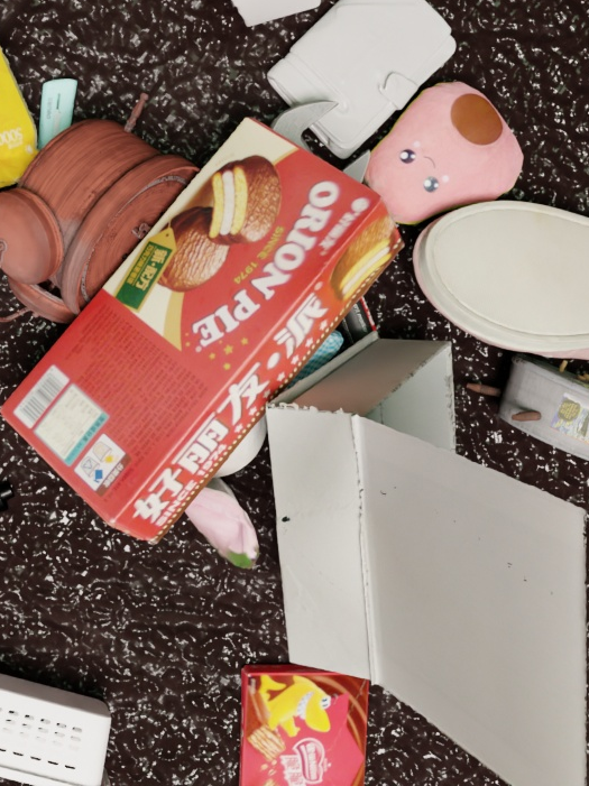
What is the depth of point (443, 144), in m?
0.68
